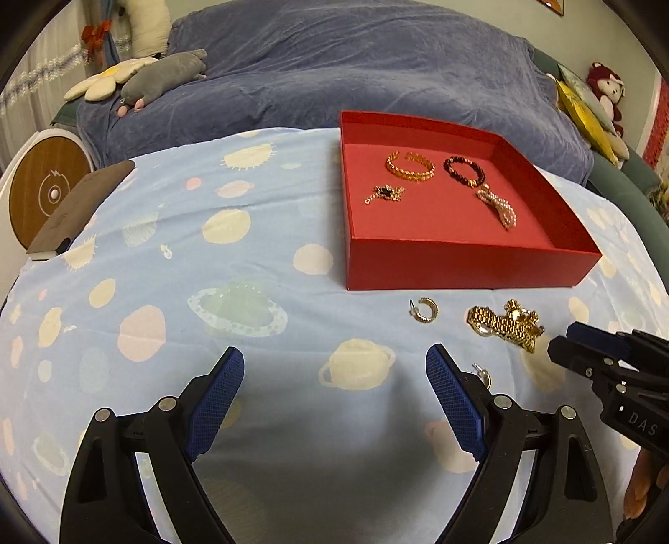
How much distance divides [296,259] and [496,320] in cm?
15.4

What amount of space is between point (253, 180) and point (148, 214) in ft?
0.413

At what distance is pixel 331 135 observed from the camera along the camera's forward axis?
326mm

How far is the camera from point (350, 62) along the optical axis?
0.773 m

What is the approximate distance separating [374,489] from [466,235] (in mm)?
213

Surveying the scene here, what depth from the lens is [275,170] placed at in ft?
0.875

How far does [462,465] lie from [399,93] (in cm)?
85.7

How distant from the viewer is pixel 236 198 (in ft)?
0.769

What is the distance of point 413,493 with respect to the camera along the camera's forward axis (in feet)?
0.320

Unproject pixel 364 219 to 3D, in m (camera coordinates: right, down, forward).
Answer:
(0.024, -0.054, 0.220)

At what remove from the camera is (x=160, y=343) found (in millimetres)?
142

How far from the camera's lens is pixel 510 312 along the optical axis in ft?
0.534

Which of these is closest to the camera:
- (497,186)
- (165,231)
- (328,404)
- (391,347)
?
(328,404)

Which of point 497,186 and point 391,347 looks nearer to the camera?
point 391,347

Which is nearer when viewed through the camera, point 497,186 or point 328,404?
point 328,404

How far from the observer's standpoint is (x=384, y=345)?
15.2cm

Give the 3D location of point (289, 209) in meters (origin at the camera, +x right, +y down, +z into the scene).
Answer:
(-0.042, -0.065, 0.225)

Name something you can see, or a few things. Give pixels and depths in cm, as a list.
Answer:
- blue-draped sofa (334, 72): 69.7 cm
